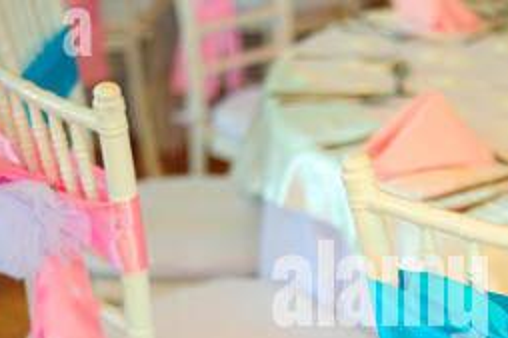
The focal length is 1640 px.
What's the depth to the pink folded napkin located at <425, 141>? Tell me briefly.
Roughly 7.4 feet.
